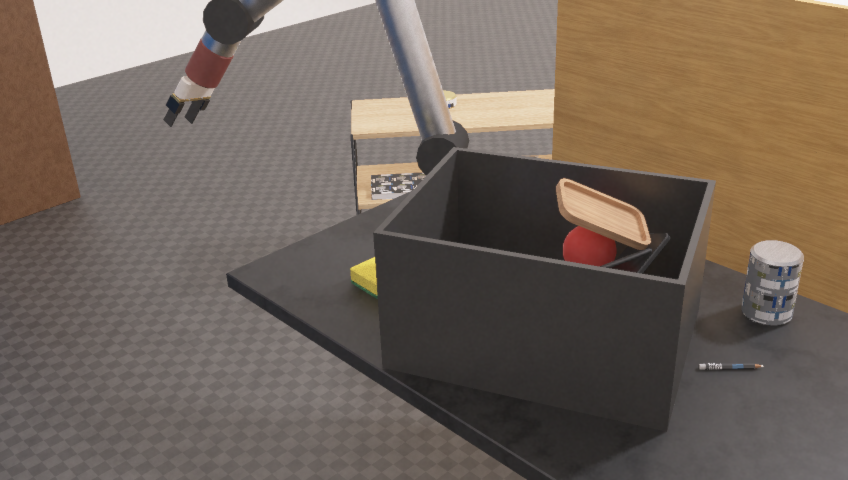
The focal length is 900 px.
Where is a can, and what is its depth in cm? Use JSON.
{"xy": [772, 282], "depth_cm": 131.4}
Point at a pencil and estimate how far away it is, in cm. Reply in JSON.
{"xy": [728, 366], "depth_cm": 126.0}
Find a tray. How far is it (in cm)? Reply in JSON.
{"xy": [602, 214], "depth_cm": 127.7}
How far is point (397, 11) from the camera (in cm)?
150.8
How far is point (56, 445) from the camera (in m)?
2.575
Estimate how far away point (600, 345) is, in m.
1.134
